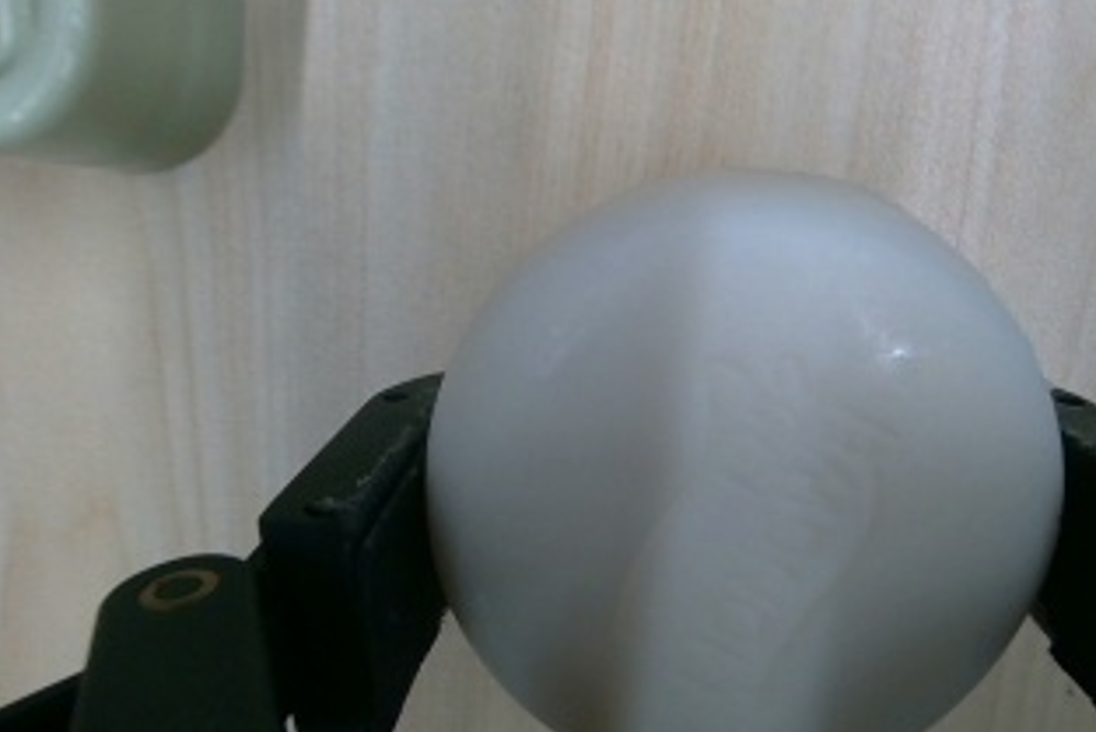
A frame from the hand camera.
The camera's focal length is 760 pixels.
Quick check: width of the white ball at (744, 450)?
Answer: For the white ball at (744, 450), the width is 6.2 cm.
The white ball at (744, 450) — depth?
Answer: The range from the camera to the white ball at (744, 450) is 6.8 cm.
